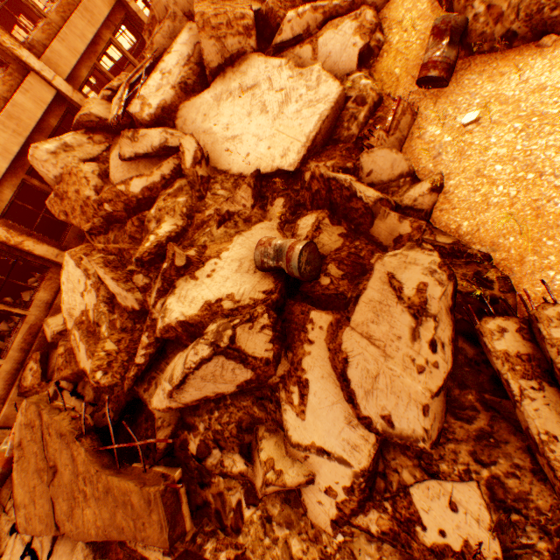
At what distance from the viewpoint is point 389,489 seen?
2.94 metres

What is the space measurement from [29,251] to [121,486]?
7620mm

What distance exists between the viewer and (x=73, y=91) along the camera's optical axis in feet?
29.6

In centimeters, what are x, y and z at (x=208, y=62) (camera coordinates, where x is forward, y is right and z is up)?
(649, -165, 504)

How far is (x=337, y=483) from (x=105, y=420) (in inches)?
159

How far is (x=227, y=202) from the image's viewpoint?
5.27 m

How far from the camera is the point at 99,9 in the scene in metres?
9.81

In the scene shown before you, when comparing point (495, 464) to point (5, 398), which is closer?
point (495, 464)

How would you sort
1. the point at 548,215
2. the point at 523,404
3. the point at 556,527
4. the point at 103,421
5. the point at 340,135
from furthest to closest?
the point at 340,135, the point at 103,421, the point at 548,215, the point at 556,527, the point at 523,404

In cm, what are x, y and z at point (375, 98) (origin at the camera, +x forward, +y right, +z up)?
(530, 182, 344)

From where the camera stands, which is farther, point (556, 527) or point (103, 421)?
point (103, 421)

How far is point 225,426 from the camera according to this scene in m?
3.94

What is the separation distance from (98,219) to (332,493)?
6.82 m

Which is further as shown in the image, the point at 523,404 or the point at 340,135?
the point at 340,135

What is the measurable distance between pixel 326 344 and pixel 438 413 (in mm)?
1324

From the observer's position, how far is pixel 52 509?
428cm

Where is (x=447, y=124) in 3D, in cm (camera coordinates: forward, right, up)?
(470, 281, 261)

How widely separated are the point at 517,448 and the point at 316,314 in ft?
7.63

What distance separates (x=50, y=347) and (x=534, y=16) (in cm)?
1273

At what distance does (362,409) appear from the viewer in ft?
9.53

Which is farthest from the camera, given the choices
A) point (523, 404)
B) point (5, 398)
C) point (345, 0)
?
point (5, 398)

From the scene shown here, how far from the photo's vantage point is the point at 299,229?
436 centimetres

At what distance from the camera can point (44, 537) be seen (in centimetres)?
507
